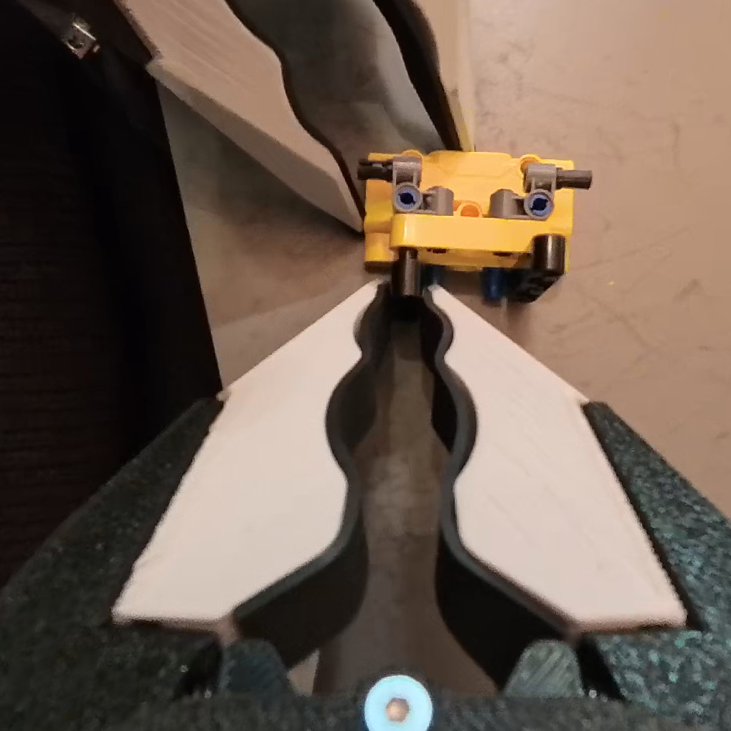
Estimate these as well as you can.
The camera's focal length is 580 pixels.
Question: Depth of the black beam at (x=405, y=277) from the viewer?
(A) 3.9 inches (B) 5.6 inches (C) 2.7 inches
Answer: B

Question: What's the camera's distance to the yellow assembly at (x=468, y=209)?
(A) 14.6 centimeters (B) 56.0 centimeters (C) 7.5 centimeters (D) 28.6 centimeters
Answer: A

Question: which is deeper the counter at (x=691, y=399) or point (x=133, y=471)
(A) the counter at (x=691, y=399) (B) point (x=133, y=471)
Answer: A

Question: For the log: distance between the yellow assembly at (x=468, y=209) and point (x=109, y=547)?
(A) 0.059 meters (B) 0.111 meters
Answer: B

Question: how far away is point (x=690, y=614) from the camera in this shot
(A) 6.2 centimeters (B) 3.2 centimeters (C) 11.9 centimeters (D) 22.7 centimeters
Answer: A

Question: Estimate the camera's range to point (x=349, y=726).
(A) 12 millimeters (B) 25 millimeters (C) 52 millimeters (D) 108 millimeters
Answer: C

